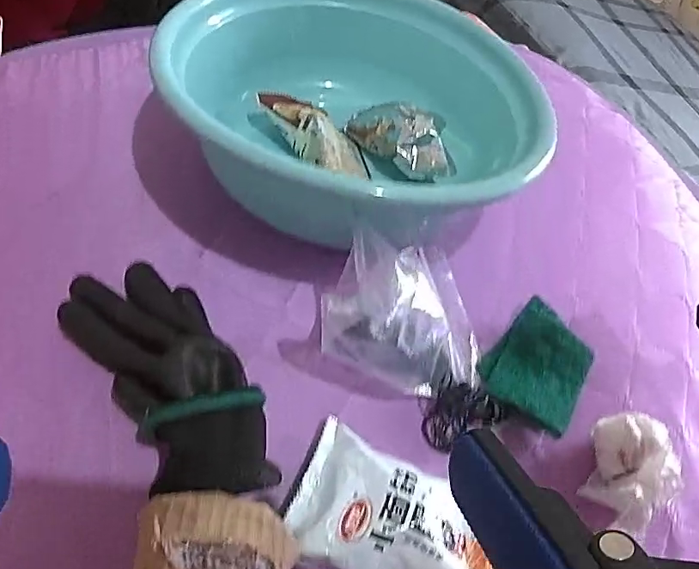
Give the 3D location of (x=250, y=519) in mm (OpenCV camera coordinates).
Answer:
(-39, 101, 209)

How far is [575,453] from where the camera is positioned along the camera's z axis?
11.66 inches

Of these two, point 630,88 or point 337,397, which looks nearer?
point 337,397

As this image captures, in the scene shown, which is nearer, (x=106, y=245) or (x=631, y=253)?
(x=106, y=245)

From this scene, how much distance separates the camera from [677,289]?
15.47 inches

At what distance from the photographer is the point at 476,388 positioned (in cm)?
30.0

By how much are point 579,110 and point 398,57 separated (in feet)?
0.746

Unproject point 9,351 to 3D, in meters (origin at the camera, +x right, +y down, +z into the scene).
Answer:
(-0.186, 0.038, 0.246)

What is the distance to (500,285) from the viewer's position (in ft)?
1.172

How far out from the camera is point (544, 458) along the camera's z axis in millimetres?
291

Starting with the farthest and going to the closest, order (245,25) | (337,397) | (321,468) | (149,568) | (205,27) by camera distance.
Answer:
(245,25)
(205,27)
(337,397)
(321,468)
(149,568)

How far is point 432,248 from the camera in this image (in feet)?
1.124

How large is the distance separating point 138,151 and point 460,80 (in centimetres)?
26.2

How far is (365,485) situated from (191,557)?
3.58 inches

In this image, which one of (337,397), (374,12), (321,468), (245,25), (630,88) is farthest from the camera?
(630,88)

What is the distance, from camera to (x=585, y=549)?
74 millimetres

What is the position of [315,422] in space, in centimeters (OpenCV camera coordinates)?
(-1.6, 7.3, 27.5)

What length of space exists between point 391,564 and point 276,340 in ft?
0.455

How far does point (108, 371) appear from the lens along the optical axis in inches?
10.17

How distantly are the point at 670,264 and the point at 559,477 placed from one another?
9.37 inches

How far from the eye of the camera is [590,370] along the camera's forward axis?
0.331 metres

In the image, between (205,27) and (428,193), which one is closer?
(428,193)

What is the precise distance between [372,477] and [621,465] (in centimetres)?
15.0
